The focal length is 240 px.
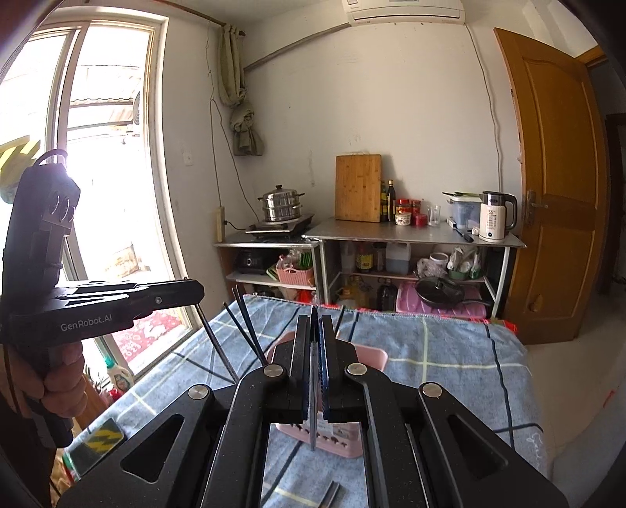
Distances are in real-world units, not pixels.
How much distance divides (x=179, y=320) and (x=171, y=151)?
1.389m

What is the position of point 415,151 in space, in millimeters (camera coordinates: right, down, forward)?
(661, -706, 1312)

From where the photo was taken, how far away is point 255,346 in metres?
0.285

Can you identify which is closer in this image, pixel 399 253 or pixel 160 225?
pixel 160 225

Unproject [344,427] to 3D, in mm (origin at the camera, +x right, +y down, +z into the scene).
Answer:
(38, 188, 226)

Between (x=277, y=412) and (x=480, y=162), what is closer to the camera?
(x=277, y=412)

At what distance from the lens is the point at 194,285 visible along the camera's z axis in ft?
0.547

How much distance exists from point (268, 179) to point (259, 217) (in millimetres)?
311

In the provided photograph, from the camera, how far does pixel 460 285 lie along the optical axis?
119.3 centimetres

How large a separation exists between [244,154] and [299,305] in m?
1.473

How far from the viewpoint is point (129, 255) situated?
3176 mm

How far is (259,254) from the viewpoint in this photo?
5.292 ft

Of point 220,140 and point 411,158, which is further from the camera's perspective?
point 220,140

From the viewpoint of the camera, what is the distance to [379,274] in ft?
5.010

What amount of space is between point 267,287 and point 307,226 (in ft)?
1.738

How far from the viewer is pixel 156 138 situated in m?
1.069

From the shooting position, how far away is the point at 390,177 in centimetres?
143.9
